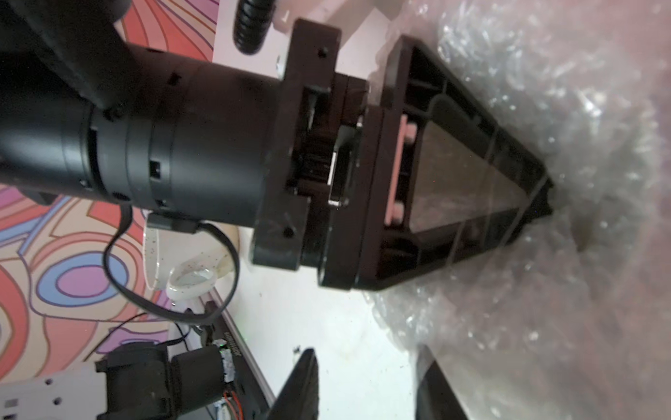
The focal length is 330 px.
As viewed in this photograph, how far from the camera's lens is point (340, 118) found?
10.5cm

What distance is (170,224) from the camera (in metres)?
0.130

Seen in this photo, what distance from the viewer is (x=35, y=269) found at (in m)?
0.567

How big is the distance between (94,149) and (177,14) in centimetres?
52.9

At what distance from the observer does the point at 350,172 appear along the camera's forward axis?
9.6 cm

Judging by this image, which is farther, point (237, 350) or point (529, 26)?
point (237, 350)

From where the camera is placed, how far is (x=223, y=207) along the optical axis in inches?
4.72

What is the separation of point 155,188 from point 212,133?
2.7cm

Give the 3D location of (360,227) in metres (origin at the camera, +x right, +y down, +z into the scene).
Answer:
(0.007, 0.004, 0.092)

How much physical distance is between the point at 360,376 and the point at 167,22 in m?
0.561

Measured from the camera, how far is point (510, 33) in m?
0.079

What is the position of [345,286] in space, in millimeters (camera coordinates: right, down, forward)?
(3, 20, 94)

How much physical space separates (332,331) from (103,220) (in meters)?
0.490

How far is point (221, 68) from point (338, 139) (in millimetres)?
52

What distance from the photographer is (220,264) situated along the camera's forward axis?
41.4 centimetres

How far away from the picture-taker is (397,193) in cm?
9.9

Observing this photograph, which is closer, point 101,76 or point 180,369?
point 101,76

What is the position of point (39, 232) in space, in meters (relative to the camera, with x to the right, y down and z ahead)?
(-0.446, 0.028, 0.550)

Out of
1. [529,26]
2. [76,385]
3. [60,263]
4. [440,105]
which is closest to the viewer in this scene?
[529,26]

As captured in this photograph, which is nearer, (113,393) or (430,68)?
(430,68)

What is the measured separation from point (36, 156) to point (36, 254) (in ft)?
1.889

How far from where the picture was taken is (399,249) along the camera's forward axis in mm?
99

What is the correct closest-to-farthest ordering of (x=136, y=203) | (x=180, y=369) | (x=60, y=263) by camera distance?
(x=136, y=203) < (x=180, y=369) < (x=60, y=263)
